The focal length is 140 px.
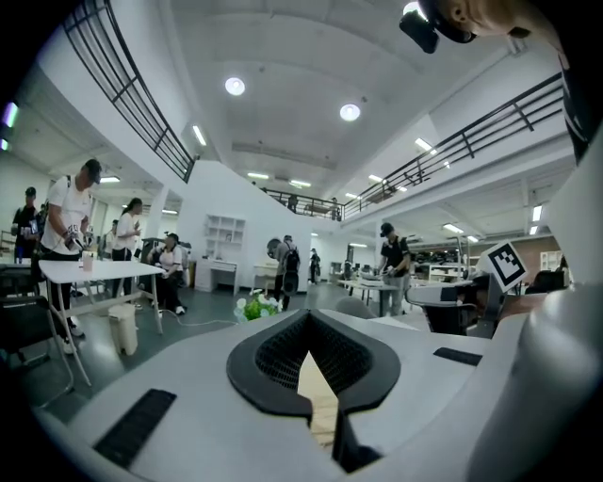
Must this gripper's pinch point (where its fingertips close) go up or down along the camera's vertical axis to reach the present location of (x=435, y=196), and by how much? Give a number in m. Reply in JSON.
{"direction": "up", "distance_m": 0.921}

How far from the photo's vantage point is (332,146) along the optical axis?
5761mm

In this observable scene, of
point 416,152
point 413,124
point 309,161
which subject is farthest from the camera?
point 309,161

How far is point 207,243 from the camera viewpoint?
3335 millimetres

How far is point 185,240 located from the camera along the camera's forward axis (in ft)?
10.383

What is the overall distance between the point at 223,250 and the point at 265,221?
1371mm

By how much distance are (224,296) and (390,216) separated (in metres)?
4.523

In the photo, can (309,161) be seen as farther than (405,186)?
Yes

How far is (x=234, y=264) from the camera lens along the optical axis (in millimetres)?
3045

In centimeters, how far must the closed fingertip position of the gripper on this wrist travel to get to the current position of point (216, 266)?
354.1

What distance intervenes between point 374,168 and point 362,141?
129.8 cm

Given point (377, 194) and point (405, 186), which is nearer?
point (405, 186)

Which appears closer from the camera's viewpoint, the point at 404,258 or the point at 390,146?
the point at 404,258

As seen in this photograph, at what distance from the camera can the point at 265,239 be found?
3843 millimetres

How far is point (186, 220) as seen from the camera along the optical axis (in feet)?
10.671

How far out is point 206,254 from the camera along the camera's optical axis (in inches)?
129.73

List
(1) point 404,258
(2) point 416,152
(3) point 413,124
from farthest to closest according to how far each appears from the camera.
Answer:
(2) point 416,152
(3) point 413,124
(1) point 404,258

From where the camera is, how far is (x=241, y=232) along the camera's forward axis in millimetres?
3595

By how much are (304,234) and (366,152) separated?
4109 mm

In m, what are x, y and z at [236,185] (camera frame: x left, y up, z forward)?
(2.026, 1.569, 3.748)

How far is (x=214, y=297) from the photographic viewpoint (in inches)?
102.68

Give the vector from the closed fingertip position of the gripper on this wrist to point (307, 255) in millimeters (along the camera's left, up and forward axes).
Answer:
(-37, -407, 4067)

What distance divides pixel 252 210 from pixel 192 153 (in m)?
4.505

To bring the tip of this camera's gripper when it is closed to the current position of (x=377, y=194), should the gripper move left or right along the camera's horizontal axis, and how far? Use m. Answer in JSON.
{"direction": "right", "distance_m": 2.327}

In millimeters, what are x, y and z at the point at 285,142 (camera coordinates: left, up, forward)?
(921, 4458, 5753)

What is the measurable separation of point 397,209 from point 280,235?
10.477 ft

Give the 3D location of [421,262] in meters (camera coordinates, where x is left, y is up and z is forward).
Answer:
(-2.488, -0.480, 2.574)
